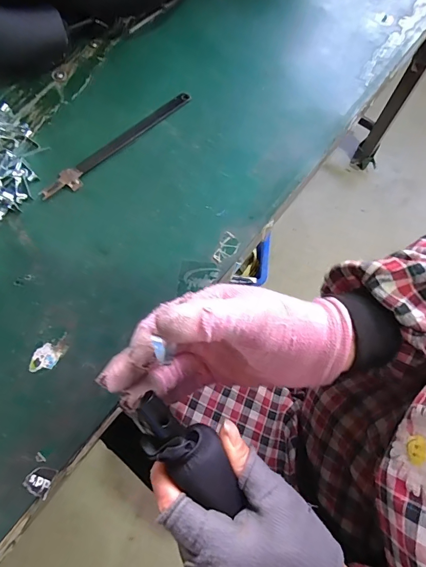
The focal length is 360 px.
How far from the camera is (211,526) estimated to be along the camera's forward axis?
8.20 inches

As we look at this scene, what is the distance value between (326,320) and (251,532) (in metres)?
0.134

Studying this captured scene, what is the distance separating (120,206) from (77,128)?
10.0cm

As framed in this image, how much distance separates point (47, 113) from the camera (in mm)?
373

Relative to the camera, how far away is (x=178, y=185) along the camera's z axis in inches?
13.70

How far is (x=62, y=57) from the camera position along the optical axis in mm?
394

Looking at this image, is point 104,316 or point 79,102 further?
point 79,102

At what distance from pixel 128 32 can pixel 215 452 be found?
1.403 feet

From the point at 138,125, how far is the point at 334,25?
242 mm

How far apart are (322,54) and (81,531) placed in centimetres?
112.2

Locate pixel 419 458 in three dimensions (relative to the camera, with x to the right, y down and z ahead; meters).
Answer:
(0.126, 0.107, 0.223)

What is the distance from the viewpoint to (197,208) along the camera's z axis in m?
0.341

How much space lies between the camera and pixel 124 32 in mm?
398

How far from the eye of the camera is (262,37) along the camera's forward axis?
396 mm

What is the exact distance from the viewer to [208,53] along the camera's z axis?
15.34 inches

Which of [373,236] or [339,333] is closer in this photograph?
[339,333]

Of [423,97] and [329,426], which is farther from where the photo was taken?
[423,97]

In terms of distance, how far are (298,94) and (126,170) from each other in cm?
19.3

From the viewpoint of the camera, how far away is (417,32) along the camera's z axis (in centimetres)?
39.2

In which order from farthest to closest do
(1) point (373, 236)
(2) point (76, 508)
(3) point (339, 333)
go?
(1) point (373, 236) > (2) point (76, 508) > (3) point (339, 333)

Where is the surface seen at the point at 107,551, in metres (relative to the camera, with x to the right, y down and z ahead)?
(-0.270, 0.684, 0.929)

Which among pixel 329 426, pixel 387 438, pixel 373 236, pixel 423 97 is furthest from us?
pixel 423 97

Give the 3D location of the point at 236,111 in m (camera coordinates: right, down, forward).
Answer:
(0.024, -0.175, 0.370)
